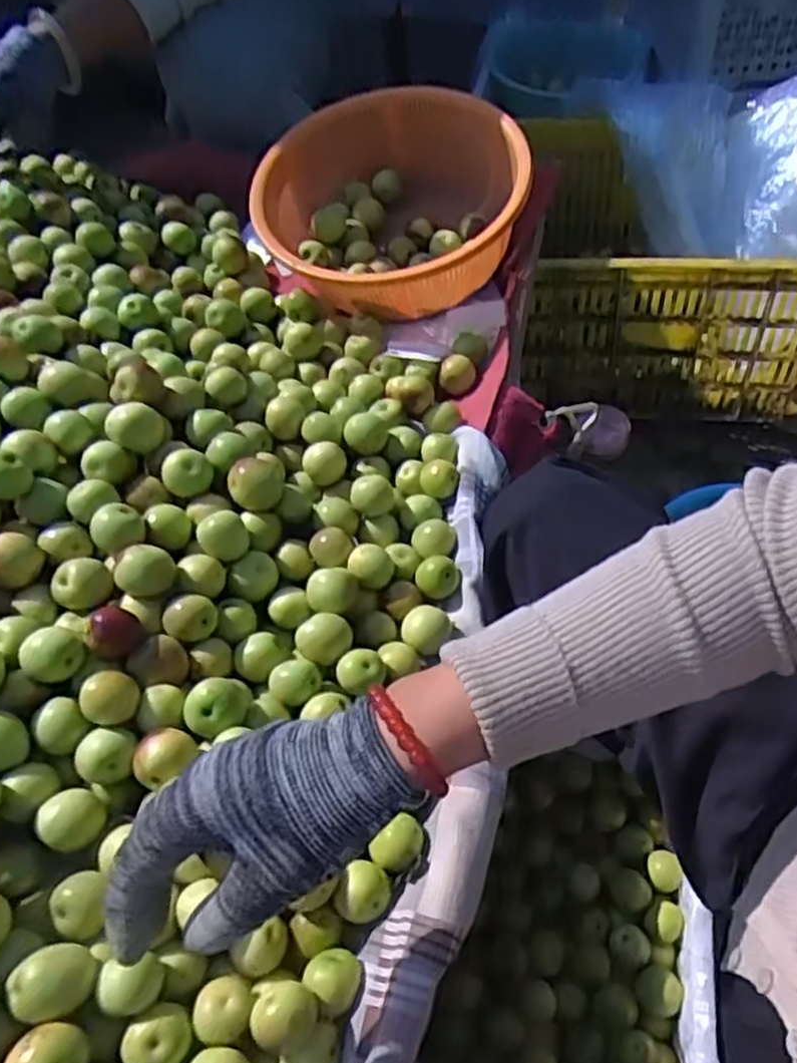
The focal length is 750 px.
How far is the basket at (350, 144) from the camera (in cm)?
77.0
